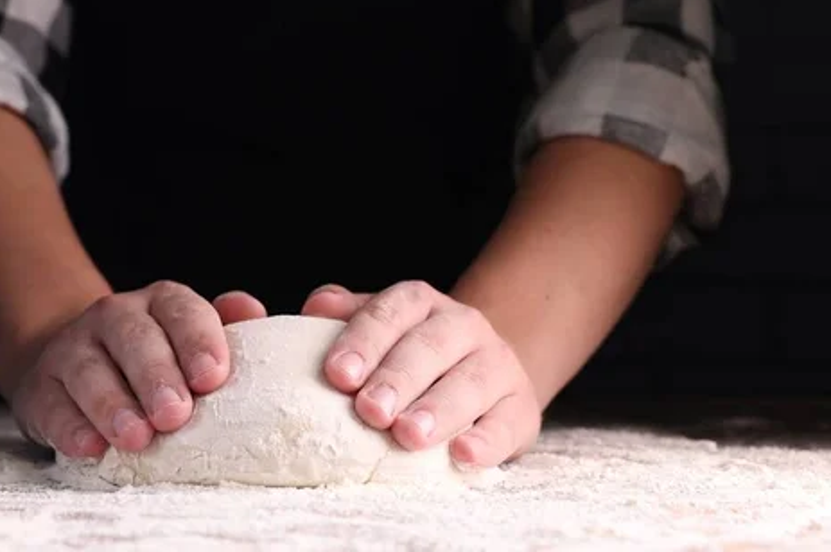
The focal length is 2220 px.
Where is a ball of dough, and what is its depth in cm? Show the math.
Pixel: (279, 423)
Edges: (60, 459), (494, 470)
Apparent span = √((494 − 60)² + (470 − 459)²) = 434 px
True span ≈ 18.5 cm
Depth = focal length × true span / apparent span = 2220 × 18.5 / 434 = 94.6 cm
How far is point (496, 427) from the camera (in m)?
0.997
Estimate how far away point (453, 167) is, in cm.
137.7
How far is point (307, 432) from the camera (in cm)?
93.8
